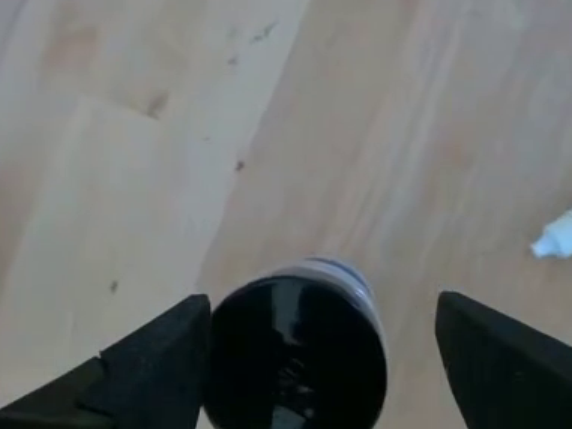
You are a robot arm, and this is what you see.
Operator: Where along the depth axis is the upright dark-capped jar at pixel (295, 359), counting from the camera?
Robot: I'd estimate 11.5 cm.
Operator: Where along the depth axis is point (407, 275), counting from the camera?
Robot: I'd estimate 21.1 cm.
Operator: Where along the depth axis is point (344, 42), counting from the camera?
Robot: I'd estimate 22.0 cm.
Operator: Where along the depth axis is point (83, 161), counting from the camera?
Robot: I'd estimate 23.6 cm.
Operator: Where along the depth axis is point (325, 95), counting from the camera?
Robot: I'd estimate 22.0 cm.
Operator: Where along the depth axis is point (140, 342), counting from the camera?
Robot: I'd estimate 7.9 cm.
